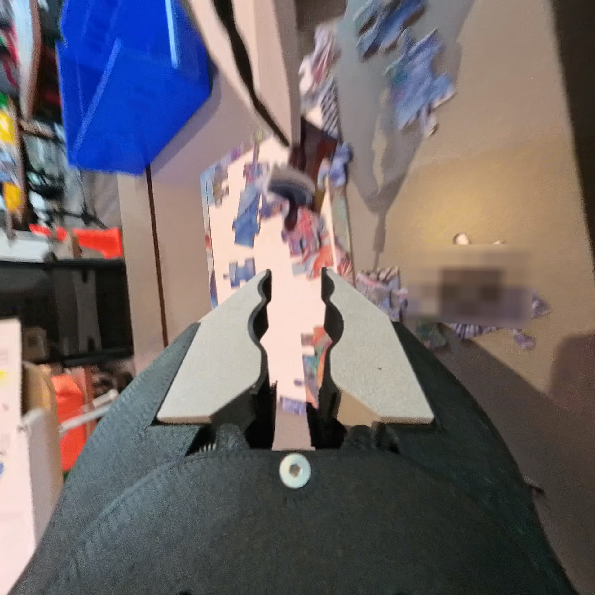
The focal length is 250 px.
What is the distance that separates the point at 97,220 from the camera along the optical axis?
3.459 metres

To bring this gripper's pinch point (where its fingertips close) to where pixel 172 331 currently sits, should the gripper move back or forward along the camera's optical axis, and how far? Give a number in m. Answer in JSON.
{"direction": "forward", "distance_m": 0.275}

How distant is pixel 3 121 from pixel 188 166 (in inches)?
187.64

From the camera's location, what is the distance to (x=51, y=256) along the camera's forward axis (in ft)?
3.829

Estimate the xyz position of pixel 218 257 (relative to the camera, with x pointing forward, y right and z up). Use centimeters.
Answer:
(32.9, -10.5, 5.3)

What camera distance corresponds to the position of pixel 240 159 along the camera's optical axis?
0.290 m

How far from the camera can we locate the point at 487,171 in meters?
0.149

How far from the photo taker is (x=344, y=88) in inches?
7.99

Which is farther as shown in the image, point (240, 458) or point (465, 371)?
point (465, 371)

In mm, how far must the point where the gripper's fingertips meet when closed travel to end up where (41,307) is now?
1435

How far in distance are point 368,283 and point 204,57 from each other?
363 millimetres

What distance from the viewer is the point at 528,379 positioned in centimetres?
14.2

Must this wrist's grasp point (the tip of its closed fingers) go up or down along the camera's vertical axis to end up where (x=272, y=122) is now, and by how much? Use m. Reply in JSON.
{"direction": "up", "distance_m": 0.070}

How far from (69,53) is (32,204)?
14.309ft

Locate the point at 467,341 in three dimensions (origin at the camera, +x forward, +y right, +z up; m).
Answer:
(0.160, 0.109, -0.028)

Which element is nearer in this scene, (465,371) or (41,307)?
(465,371)

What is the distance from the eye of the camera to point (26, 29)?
1457 mm

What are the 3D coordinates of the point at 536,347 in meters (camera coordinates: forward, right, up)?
(0.139, 0.133, -0.028)

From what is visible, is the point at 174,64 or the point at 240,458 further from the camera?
the point at 174,64

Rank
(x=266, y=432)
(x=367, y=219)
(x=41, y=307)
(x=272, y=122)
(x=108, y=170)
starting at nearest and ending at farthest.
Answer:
1. (x=272, y=122)
2. (x=367, y=219)
3. (x=266, y=432)
4. (x=108, y=170)
5. (x=41, y=307)

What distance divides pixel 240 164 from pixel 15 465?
44.4 centimetres

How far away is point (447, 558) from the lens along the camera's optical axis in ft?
0.128

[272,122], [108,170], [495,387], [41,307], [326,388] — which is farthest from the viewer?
[41,307]

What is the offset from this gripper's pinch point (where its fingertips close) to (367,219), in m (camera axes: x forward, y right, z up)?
(0.046, 0.055, 0.046)

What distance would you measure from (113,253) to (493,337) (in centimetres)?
372.8

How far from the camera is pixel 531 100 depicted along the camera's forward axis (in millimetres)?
135

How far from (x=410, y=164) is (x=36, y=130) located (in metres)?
5.109
